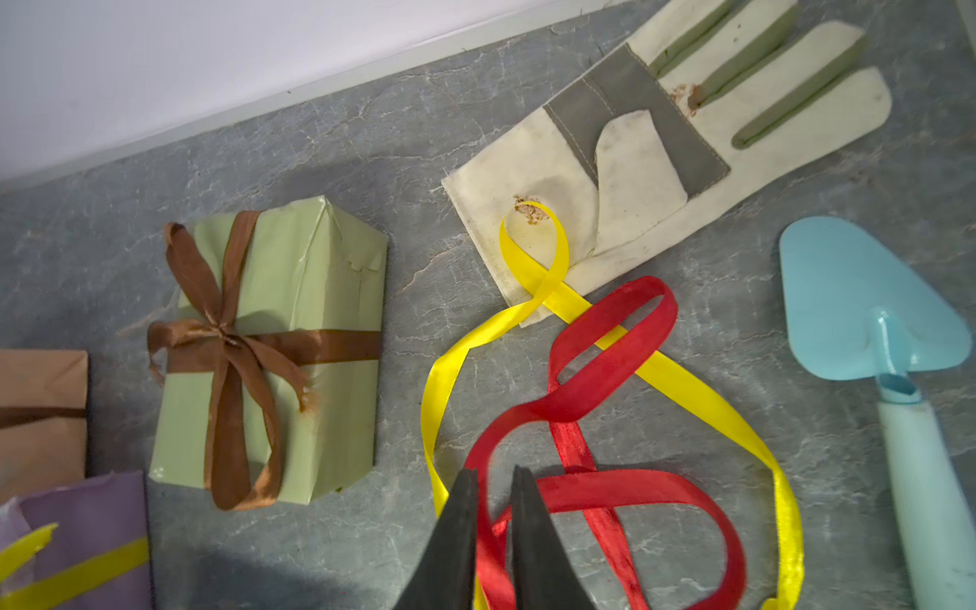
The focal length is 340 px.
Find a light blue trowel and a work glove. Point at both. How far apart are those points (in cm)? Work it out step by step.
Light blue trowel: at (867, 316), depth ≈ 17.8 cm
Work glove: at (634, 158), depth ≈ 23.0 cm
Difference in the image plane ≈ 13.8 cm
Depth difference = 23.0 - 17.8 = 5.2 cm
Total distance = sqrt(difference in the image plane^2 + depth difference^2) = sqrt(13.8^2 + 5.2^2) = 14.7 cm
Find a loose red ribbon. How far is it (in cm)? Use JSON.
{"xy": [606, 364], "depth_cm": 21.0}
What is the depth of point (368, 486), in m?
0.25
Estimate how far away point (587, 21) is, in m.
0.27
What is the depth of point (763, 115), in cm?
21.4
